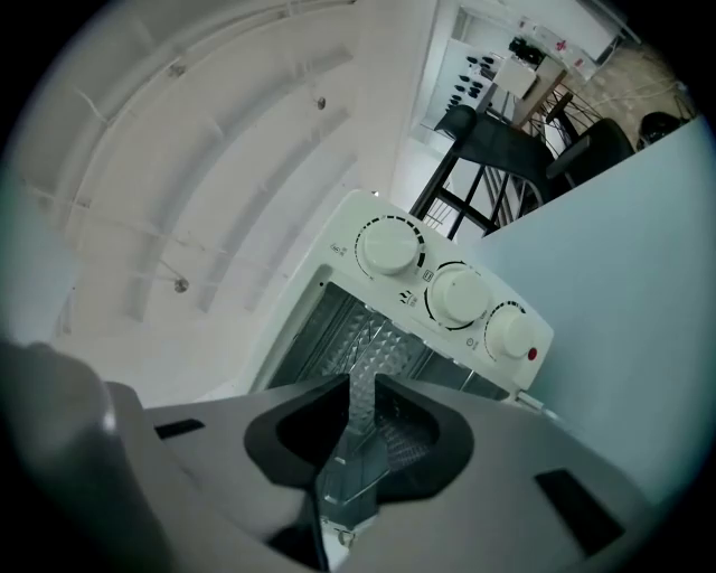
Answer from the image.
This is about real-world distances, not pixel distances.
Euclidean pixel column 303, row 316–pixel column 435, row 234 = 12.4 cm
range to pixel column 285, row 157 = 254.1 cm
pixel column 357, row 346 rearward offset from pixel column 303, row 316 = 24.0 cm
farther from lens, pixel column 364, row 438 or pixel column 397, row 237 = pixel column 364, row 438
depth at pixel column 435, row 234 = 12.2 cm
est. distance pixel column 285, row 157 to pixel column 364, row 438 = 392.6 cm
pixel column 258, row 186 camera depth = 249.4 cm
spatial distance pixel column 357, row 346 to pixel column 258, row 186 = 347.6 cm
